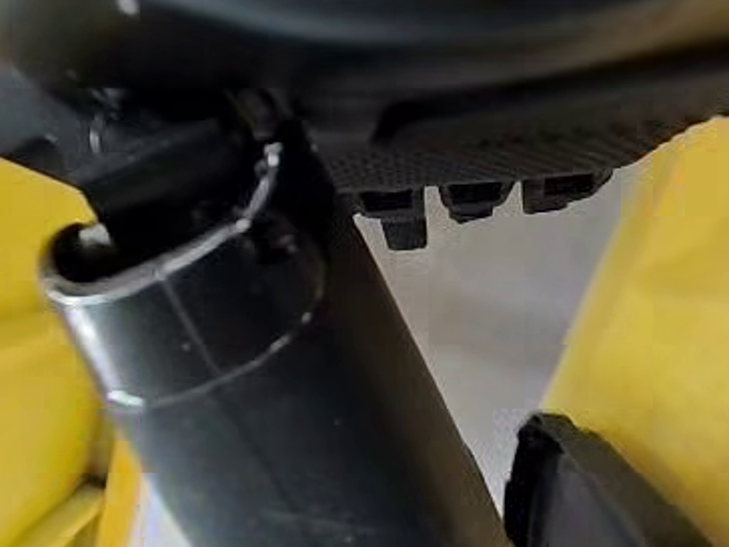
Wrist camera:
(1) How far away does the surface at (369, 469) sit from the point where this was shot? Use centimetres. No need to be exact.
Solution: 6 centimetres
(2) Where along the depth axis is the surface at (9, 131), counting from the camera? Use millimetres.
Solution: 64 millimetres
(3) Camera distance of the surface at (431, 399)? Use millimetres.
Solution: 67 millimetres
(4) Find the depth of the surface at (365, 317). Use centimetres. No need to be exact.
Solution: 6 centimetres
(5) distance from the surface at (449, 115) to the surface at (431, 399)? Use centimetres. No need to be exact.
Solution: 3 centimetres
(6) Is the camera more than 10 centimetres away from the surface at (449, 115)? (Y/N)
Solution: N
